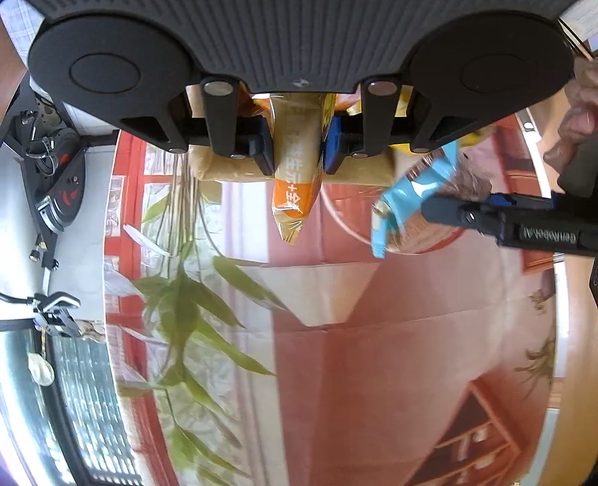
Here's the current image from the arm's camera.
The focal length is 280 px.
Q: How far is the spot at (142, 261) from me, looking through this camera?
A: Around 51.5 cm.
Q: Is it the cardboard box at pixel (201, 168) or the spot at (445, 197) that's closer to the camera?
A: The spot at (445, 197).
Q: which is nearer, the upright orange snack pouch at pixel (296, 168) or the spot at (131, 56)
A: The spot at (131, 56).
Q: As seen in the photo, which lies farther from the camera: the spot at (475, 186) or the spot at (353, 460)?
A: The spot at (353, 460).
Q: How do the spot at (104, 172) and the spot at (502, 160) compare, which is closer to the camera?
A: The spot at (502, 160).
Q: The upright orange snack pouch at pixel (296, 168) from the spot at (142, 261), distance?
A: Around 51.8 cm.
